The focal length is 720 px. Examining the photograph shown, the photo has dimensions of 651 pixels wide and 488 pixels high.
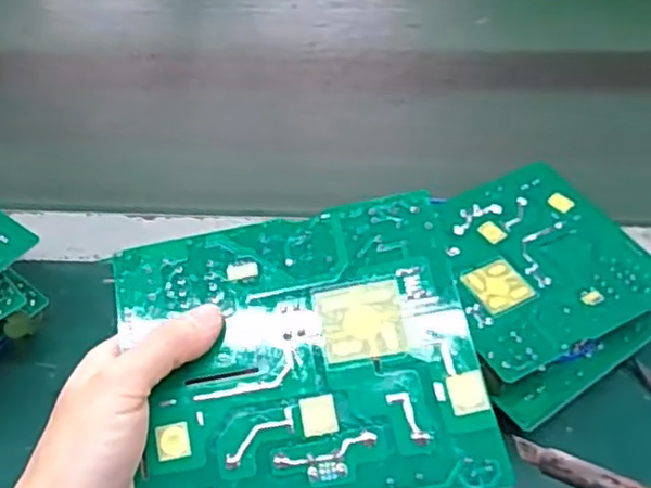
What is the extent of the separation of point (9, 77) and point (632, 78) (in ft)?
1.823

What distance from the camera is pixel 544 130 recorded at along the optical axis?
24.75 inches

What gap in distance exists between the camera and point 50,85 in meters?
0.611

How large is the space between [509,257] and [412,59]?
0.303m

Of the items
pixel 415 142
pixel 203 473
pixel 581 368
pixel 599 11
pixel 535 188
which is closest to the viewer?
pixel 203 473

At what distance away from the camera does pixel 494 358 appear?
40.0 cm

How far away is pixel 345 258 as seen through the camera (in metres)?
0.292

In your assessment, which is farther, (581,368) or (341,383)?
(581,368)

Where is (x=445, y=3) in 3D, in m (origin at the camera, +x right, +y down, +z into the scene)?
(0.115, -0.240, 0.744)

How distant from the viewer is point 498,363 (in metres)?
0.398

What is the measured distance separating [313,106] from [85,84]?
8.02 inches

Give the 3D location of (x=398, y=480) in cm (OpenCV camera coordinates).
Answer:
(2.4, 8.3, 26.1)

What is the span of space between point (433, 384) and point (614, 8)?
0.606 metres

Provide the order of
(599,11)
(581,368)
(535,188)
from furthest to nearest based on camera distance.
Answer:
(599,11)
(535,188)
(581,368)

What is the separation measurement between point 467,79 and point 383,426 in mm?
468

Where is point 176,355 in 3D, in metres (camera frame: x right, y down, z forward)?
(-0.055, 0.041, 0.261)

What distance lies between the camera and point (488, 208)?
46.4 centimetres

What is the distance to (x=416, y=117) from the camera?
0.635 m

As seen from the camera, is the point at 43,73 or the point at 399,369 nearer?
the point at 399,369

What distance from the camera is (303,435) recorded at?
0.871 feet

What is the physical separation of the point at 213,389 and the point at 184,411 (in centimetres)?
1.3

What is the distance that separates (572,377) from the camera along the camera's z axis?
42.3 cm

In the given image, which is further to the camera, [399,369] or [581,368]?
[581,368]
